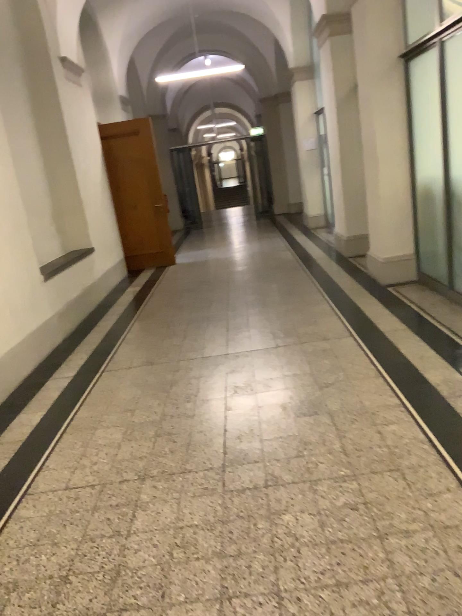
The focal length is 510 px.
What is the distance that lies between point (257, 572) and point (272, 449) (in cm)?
82

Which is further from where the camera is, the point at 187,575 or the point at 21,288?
the point at 21,288

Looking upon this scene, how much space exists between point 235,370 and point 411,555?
205cm

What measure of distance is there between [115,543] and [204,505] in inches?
15.8

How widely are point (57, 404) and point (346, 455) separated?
2103mm

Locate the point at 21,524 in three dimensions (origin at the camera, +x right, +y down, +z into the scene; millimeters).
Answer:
(-955, 992, 2338)

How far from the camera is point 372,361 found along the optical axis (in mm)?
3564

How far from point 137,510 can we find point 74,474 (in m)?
0.54

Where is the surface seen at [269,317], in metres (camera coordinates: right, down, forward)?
(0.35, 0.11, 4.84)

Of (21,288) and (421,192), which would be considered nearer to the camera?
(21,288)

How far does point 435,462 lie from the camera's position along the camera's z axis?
7.71 feet

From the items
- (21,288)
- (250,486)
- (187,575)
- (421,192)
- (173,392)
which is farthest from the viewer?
(421,192)

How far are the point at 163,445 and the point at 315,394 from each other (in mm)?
977

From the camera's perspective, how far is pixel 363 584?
5.68 feet

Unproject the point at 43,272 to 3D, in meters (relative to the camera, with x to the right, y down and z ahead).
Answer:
(-1.82, -0.33, 4.97)

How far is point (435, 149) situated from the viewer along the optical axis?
14.5 ft

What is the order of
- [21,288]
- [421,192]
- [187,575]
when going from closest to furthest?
[187,575], [21,288], [421,192]

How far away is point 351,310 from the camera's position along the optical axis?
472 cm

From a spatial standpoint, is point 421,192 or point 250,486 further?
point 421,192

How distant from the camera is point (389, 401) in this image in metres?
2.95

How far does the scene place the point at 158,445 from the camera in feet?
9.32

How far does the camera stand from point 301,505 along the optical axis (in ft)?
7.14

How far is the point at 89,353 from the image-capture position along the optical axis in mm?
4637
